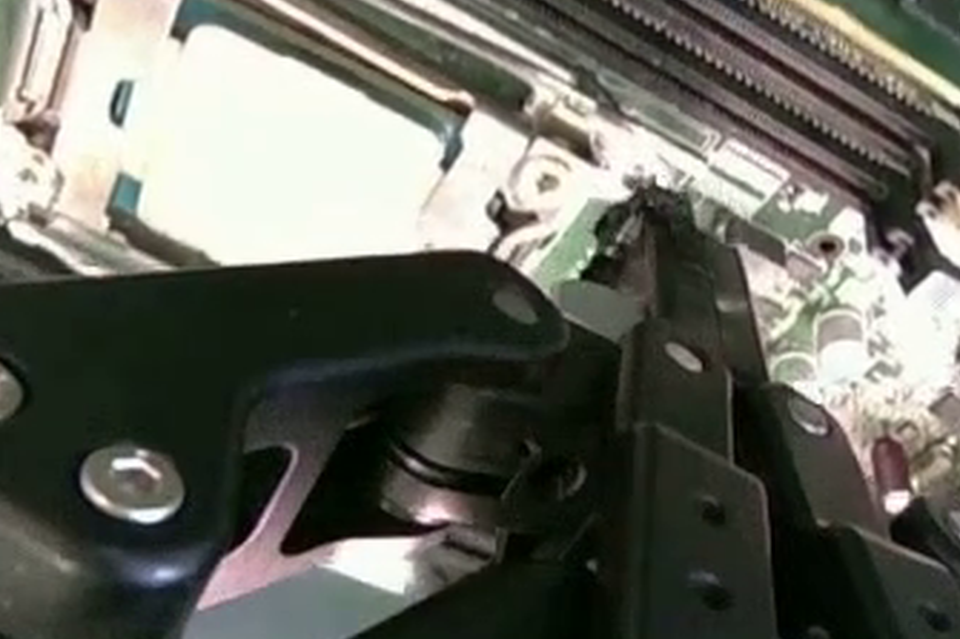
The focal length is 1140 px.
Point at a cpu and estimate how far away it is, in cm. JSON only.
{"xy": [259, 144], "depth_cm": 16.7}
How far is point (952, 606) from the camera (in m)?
0.097
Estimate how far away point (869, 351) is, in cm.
18.8
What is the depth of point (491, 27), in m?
0.158
